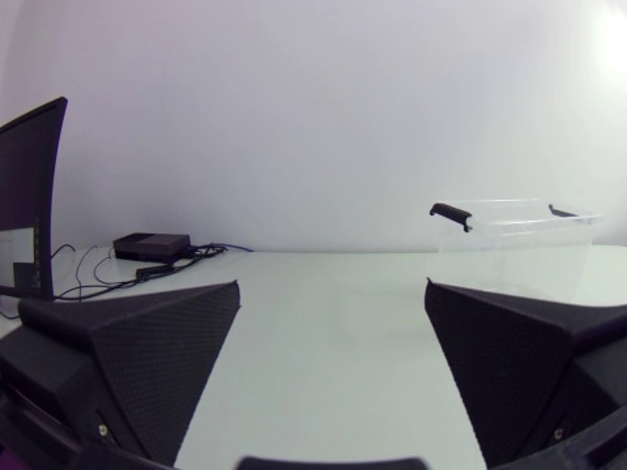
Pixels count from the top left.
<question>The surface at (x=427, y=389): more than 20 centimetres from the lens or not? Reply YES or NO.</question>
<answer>YES</answer>
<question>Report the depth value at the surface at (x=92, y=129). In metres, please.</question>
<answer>0.845 metres</answer>
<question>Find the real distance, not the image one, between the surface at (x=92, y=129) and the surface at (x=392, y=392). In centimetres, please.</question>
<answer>122.5 centimetres</answer>
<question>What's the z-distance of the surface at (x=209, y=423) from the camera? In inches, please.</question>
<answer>10.1 inches</answer>
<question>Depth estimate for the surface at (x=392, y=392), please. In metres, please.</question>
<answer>0.298 metres</answer>
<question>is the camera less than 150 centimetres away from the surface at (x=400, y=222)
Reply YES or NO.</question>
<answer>YES</answer>
